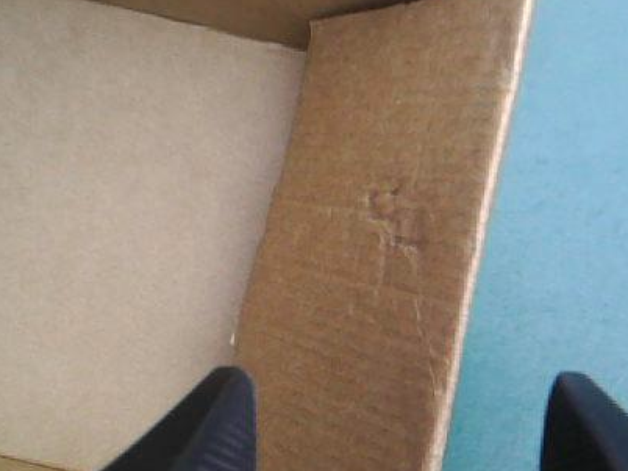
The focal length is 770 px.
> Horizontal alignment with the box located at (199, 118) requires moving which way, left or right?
left
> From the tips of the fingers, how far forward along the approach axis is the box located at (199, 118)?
about 19.2 cm
